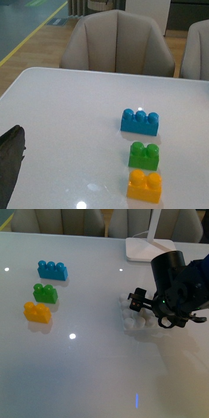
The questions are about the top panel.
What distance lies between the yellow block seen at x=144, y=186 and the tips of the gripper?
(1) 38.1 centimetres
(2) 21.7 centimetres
1

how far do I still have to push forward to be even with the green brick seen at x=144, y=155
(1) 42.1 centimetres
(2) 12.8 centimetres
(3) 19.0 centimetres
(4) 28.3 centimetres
4

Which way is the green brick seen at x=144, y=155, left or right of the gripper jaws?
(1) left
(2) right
2

